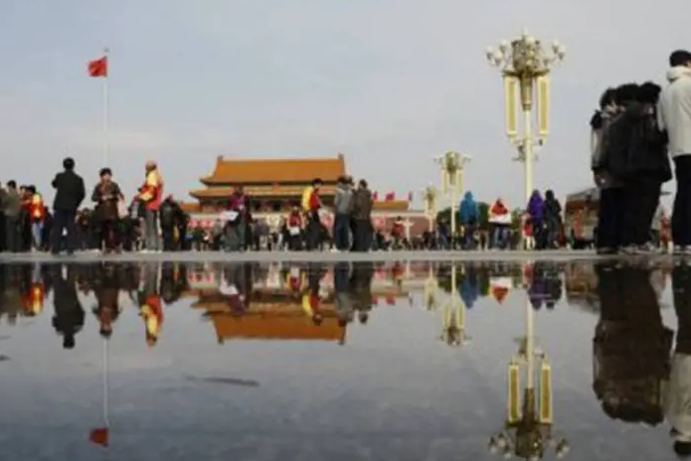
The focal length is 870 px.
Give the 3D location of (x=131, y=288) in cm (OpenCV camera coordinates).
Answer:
(-127, 35, 517)

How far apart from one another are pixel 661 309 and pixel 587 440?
85.0 inches

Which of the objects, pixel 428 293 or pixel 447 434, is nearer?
pixel 447 434

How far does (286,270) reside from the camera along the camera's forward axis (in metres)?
7.38

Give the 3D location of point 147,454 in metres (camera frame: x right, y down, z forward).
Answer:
(-0.30, 0.34, 1.32)

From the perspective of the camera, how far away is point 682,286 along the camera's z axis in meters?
4.56

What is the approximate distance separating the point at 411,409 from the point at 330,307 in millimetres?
2173

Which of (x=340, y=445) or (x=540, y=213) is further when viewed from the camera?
(x=540, y=213)

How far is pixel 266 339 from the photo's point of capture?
2.76 m

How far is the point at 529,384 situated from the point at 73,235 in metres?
11.9

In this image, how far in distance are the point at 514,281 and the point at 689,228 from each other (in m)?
2.82

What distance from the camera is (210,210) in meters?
65.4

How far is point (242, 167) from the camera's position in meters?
68.5

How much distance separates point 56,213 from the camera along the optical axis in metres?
12.4

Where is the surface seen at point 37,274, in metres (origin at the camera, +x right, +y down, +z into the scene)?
(-2.46, 0.35, 6.92)

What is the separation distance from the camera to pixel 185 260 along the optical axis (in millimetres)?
10830

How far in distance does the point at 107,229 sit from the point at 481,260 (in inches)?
222

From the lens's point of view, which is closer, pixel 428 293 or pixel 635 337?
pixel 635 337

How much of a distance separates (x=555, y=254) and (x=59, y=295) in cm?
830

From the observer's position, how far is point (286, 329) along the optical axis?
3.02 m

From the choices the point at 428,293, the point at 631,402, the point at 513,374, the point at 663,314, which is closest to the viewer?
the point at 631,402

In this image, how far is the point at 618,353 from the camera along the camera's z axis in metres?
2.31

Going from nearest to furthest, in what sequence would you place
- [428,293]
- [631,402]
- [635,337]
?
[631,402] → [635,337] → [428,293]
